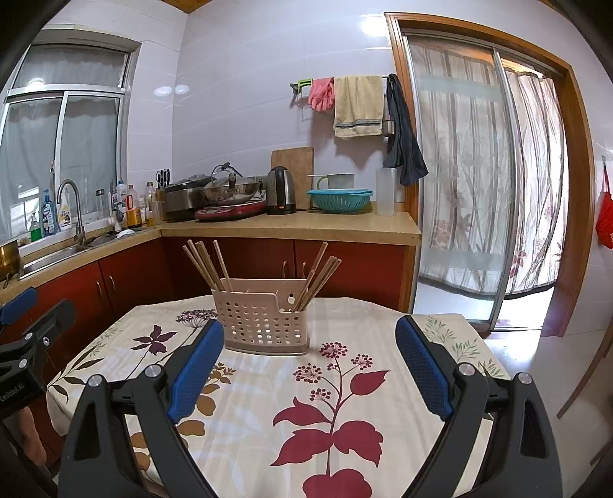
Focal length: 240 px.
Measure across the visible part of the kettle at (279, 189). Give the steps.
Actual size ≈ 13.3 cm
Opposite edges: (266, 190), (294, 189)
Size in pixels = √((294 − 266)² + (190 − 189)²) = 28 px
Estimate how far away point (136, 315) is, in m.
0.576
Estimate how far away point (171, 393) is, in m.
0.063
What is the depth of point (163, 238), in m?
1.008
